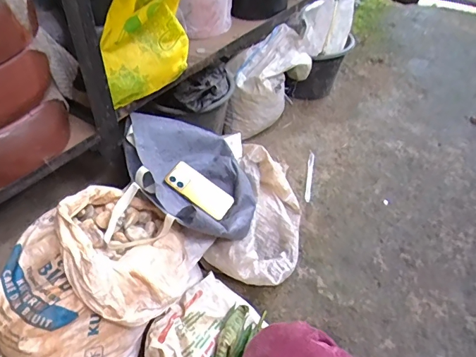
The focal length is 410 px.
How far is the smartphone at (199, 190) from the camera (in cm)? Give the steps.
Edges: (171, 170), (227, 211)
Real size parallel to the image plane ≈ 17.2 cm
Size in the image = √((227 - 171)² + (211 - 170)²) = 69 px
Depth = focal length × real size / size in the image = 410 × 17.2 / 69 = 102.2 cm
